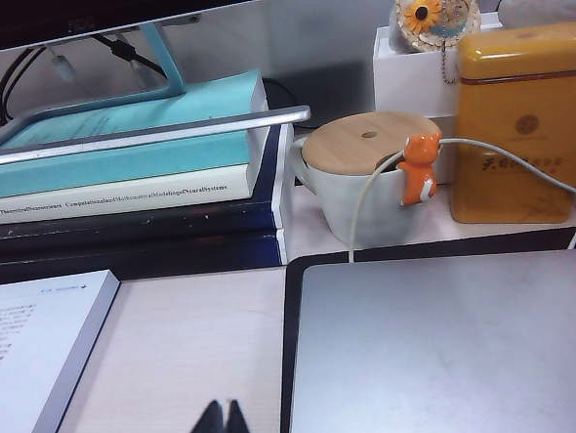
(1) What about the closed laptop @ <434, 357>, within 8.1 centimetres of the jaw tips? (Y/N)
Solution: N
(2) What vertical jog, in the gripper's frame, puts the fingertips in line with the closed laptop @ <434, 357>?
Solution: 9.2 centimetres down
